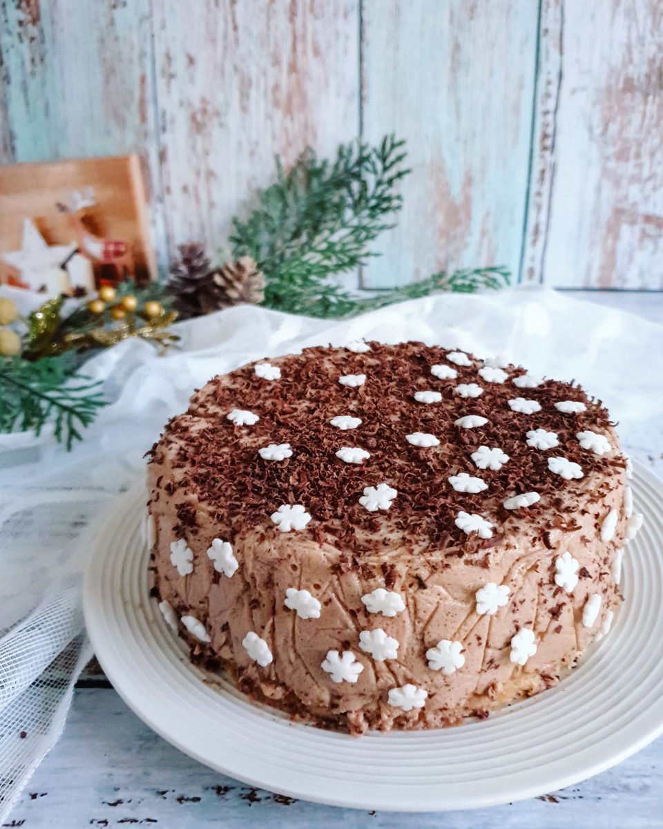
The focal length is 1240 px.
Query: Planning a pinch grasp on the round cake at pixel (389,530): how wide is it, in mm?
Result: about 200 millimeters
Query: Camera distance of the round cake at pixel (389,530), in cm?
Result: about 49.7 centimeters
